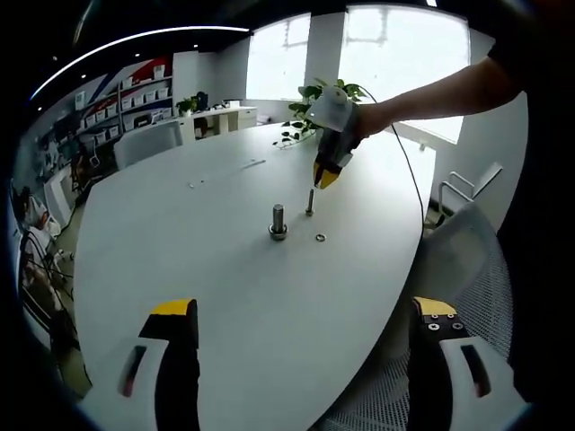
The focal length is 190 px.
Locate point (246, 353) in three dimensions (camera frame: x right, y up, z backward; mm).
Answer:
(-64, -164, -185)

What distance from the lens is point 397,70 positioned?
64.59 inches

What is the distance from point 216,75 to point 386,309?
19.017 feet

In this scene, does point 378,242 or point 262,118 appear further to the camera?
point 262,118

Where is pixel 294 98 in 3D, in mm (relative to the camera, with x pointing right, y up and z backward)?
(-78, 2120, -2844)

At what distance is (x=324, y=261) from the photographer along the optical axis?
1.039 feet

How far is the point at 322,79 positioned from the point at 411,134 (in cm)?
154.5

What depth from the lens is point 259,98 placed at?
129.76 inches

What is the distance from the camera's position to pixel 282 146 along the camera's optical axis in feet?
2.773

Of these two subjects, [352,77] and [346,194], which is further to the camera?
[352,77]

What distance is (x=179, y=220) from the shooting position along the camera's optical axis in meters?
0.374

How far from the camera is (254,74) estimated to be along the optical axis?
3.052 meters

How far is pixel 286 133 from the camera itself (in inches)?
32.08

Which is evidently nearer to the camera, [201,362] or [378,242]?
[201,362]

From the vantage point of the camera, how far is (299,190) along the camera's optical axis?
0.508 m

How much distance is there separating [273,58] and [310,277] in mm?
3966

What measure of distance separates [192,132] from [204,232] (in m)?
2.818

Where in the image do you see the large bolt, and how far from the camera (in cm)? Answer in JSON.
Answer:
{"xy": [277, 222], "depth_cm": 33.2}
